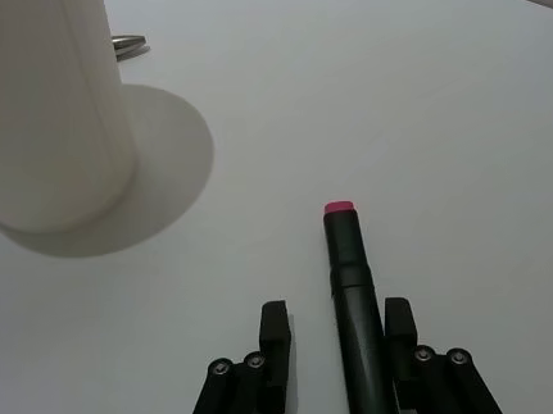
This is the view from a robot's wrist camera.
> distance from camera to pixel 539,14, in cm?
around 23.7 centimeters
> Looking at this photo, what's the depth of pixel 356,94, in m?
around 0.216 meters
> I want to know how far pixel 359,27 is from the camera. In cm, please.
around 23.8 centimeters
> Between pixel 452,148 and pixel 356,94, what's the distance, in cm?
around 4.8 centimeters
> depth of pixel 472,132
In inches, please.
around 8.0 inches
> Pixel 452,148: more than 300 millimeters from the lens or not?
no
